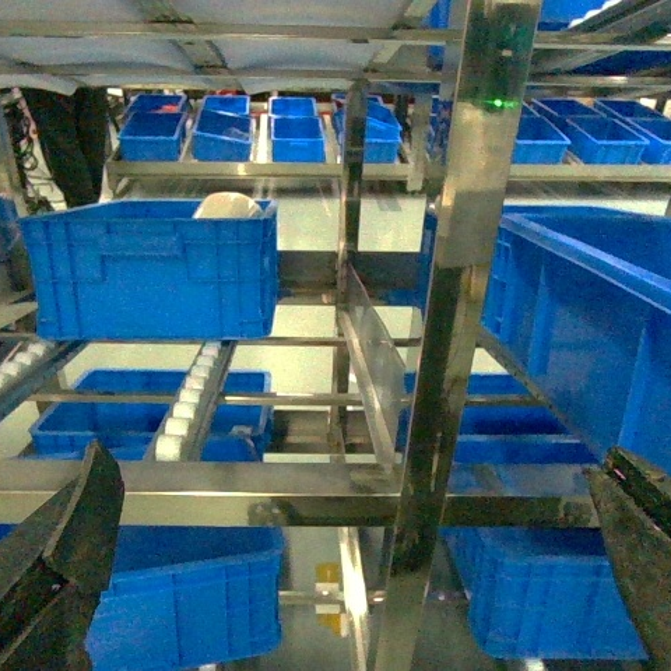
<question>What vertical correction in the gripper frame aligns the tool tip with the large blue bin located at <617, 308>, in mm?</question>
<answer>133 down</answer>
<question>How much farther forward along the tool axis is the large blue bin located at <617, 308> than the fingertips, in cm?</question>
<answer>33.2</answer>
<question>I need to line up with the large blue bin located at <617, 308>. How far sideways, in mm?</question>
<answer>236 to the right</answer>
